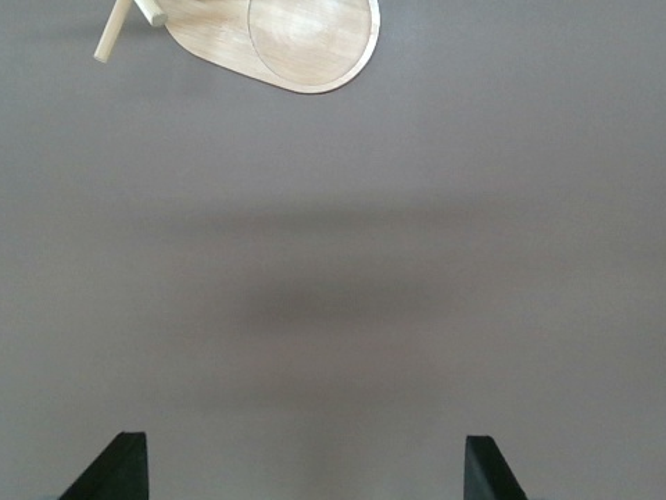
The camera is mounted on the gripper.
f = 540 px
Query: Is the separation between the surface at 582,436 and the camera under 26 cm? Yes or no?
Result: No.
Query: Is the separation between the surface at 28,97 and the camera under 120 cm? Yes or no?
Result: Yes.
Query: Is the separation between the surface at 634,154 and the camera under 23 cm? Yes or no?
Result: No.
Query: Is the separation between the surface at 199,52 and the camera under 27 cm? Yes or no?
Result: No.
Query: Is the separation between the surface at 323,452 and the camera under 130 cm? Yes or no?
Result: Yes.
